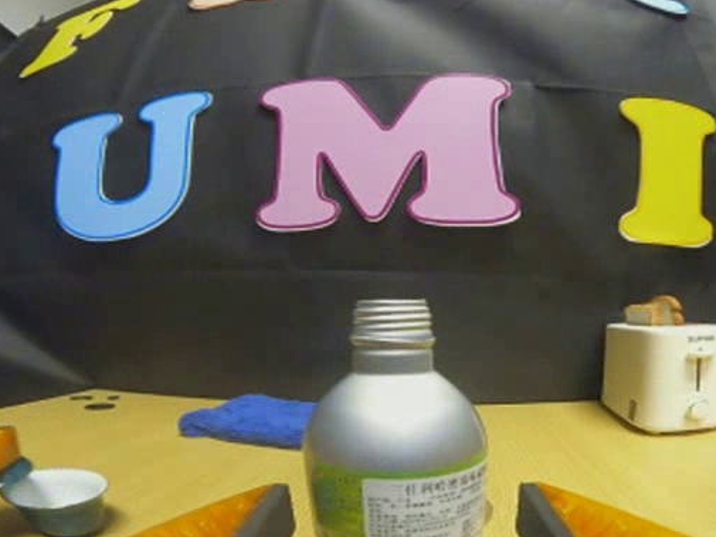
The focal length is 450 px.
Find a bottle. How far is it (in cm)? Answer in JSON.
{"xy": [393, 445], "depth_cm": 13.8}
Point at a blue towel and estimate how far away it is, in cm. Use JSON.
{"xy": [261, 420], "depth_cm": 51.6}
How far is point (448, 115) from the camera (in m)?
0.582
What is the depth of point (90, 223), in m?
0.563
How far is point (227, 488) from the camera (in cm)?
35.7
